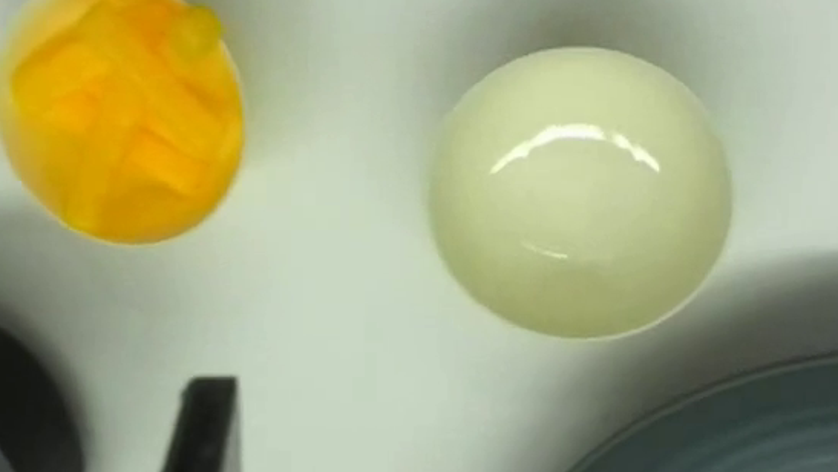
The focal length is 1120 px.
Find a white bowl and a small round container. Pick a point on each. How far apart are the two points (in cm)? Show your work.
White bowl: at (578, 164), depth ≈ 34.3 cm
Small round container: at (121, 123), depth ≈ 33.2 cm
Gap in the image plane ≈ 13.8 cm
Depth gap = 34.3 - 33.2 = 1.1 cm
Straight-line distance = √(gap in the image plane² + depth gap²) = √(13.8² + 1.1²) = 13.8 cm
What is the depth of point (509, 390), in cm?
37.7
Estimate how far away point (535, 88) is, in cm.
33.8
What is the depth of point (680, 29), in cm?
32.1
